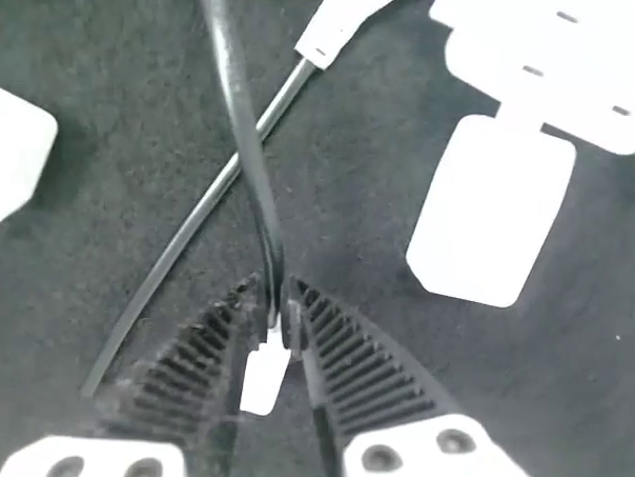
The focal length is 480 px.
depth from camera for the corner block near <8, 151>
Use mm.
That's 129 millimetres.

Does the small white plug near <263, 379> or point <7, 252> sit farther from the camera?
The farther one is the small white plug near <263, 379>.

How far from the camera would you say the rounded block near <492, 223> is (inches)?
5.8 inches from the camera.

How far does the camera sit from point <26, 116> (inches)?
I'd say 5.1 inches.

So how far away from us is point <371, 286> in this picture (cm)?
15.7 centimetres from the camera.

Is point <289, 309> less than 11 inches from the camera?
yes

